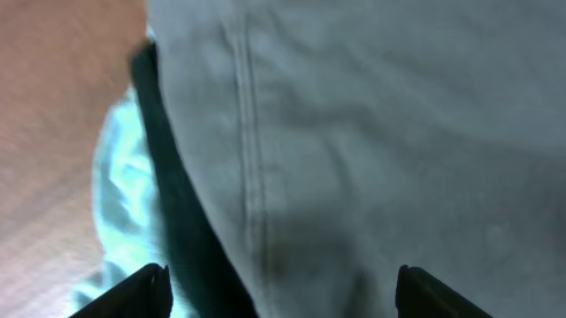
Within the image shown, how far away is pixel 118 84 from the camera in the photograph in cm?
20.2

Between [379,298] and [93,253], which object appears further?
[93,253]

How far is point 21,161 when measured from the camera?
212 millimetres

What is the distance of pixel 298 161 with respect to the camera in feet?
0.469

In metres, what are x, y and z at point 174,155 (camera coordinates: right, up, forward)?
(-0.047, 0.002, 0.162)

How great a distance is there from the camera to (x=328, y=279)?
13.8cm

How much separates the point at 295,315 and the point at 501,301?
0.073 meters

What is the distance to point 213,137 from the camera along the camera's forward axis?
15.0 centimetres

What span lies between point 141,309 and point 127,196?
0.357ft

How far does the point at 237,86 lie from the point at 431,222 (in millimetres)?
91

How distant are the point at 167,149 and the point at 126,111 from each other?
0.041 m

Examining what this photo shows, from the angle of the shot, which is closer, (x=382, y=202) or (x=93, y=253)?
(x=382, y=202)

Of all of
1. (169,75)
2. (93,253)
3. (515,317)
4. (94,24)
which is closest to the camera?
(515,317)

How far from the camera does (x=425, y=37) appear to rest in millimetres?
149

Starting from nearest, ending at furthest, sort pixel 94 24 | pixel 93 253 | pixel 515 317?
pixel 515 317 → pixel 93 253 → pixel 94 24

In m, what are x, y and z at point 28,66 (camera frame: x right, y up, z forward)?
(-0.154, 0.056, 0.223)

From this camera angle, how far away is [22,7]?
23.3 centimetres

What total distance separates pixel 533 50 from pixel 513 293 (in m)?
0.091

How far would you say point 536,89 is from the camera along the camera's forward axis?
13.9 cm

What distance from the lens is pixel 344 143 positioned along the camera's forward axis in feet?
0.469

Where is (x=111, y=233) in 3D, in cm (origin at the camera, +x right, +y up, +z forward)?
(-8.0, -3.5, 17.7)

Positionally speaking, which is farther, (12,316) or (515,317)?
(12,316)

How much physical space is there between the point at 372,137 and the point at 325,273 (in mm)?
53
